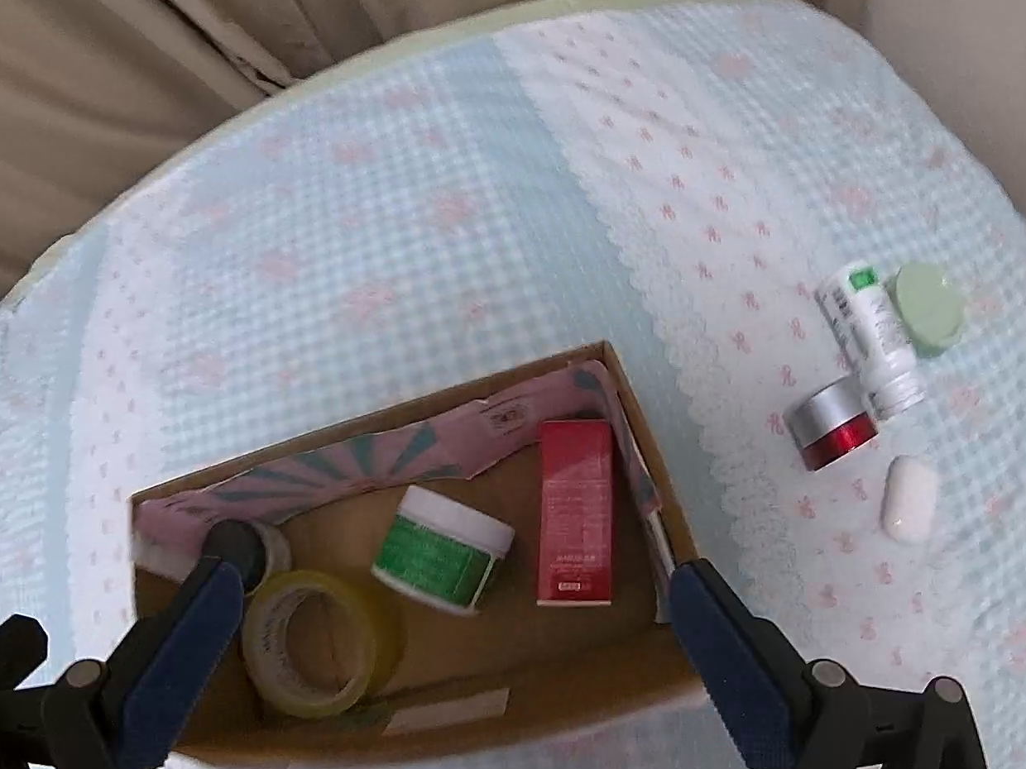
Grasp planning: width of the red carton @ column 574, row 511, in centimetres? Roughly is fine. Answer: I'd say 4 cm.
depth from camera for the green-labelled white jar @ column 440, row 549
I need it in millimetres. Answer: 252 mm from the camera.
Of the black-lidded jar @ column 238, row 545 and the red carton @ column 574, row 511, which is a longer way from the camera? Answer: The black-lidded jar is further.
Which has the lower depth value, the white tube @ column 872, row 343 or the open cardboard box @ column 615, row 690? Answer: The open cardboard box, it seems.
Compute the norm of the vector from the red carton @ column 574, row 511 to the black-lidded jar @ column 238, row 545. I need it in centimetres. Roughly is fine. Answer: About 21 cm, straight-line.
